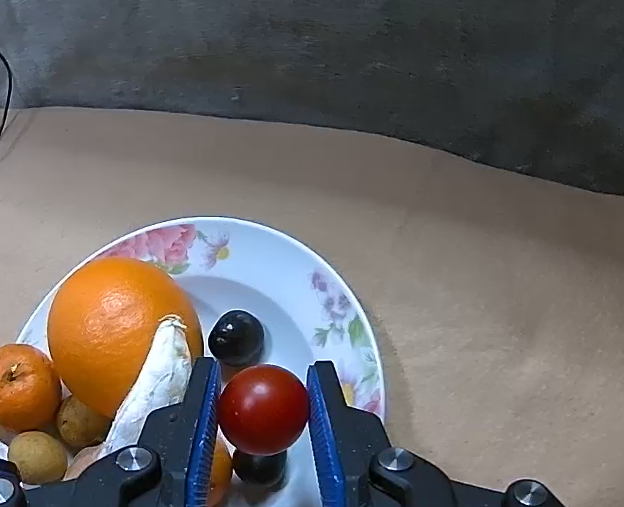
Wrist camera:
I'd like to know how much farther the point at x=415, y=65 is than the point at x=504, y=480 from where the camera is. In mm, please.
55

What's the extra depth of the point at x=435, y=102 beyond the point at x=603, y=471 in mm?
79

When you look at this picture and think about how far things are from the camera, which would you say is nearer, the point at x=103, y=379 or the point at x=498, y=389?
point at x=103, y=379

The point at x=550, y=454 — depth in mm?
151

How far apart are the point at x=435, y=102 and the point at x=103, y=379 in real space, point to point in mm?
201

